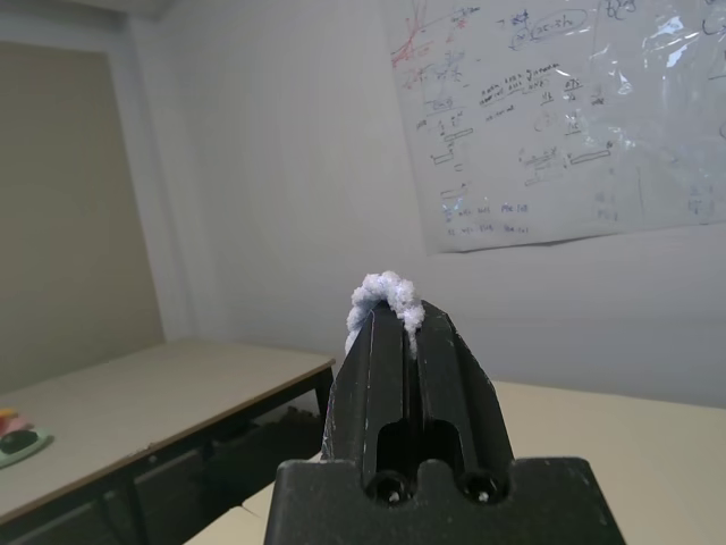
Question: Estimate depth: the spot at pixel <459, 123>. (Unit: millimeters)
Answer: Approximately 1109 mm.

Question: Compute the depth of the spot at pixel <242, 232> in camera coordinates. (Unit: millimeters)
Answer: Depth: 1865 mm.

Question: depth from camera for the spot at pixel <643, 110>
(Unit: millimeters)
Answer: 851 mm, roughly.

Question: Tell me the distance between the camera and the spot at pixel <208, 220>. (Unit: millimeters)
Answer: Around 2018 mm.

Question: What is the depth value of the spot at pixel <602, 59> (millimeters)?
Answer: Looks like 879 mm.

Question: between the spot at pixel <148, 23> and the spot at pixel <533, 152> which is further from camera
Answer: That's the spot at pixel <148, 23>.

Question: What is the Euclidean distance between the spot at pixel <643, 110> and the spot at pixel <242, 232> (millimeters)?
Answer: It comes to 1453 mm.

